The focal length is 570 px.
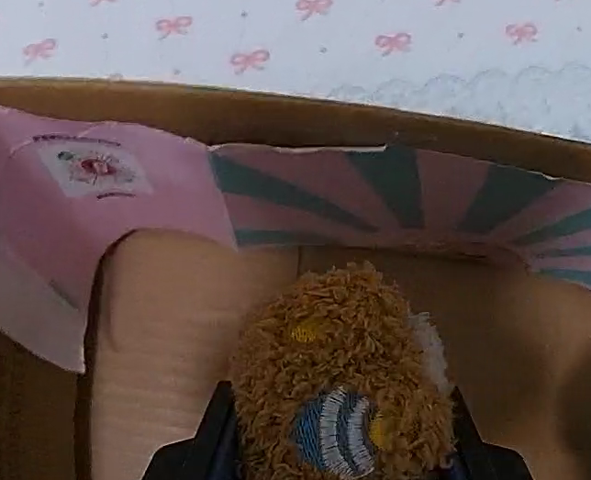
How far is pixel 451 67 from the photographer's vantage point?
9.80 inches

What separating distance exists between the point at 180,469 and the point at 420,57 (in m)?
0.22

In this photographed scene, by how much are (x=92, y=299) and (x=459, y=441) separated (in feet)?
0.53

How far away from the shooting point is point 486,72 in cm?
24.9

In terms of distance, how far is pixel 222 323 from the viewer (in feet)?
0.69

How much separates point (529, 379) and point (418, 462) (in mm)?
135

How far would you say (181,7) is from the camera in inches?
9.89

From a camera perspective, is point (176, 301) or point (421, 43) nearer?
point (176, 301)

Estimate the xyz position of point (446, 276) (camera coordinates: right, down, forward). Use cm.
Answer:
(5.9, 1.4, 21.5)

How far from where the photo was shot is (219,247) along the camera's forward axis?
0.708 ft

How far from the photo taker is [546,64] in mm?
252

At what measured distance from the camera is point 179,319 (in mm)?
211

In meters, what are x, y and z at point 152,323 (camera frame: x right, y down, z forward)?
(-0.055, 0.032, 0.211)

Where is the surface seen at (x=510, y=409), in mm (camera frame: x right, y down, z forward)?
(86, 68, 207)

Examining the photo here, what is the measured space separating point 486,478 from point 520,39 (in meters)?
0.23

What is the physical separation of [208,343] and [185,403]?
0.081 ft

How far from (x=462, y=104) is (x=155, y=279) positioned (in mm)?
154

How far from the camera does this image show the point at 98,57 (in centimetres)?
24.3

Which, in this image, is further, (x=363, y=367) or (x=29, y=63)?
(x=29, y=63)

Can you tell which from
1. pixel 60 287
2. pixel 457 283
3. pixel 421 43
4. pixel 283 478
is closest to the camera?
pixel 283 478

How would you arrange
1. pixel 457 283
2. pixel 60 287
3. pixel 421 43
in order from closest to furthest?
pixel 60 287 → pixel 457 283 → pixel 421 43

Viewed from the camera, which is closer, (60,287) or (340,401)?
(340,401)

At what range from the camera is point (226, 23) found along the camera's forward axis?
0.25 m
